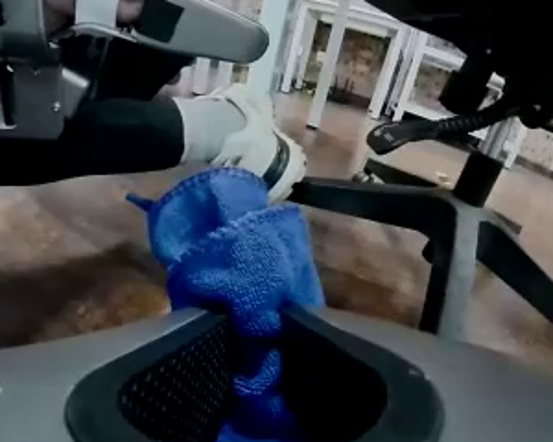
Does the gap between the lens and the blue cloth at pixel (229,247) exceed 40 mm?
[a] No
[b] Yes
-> b
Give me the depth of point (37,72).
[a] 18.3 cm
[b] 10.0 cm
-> b
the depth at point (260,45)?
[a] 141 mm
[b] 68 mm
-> a
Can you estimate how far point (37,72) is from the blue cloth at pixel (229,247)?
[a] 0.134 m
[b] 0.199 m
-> a
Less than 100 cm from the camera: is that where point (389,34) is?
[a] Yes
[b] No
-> b
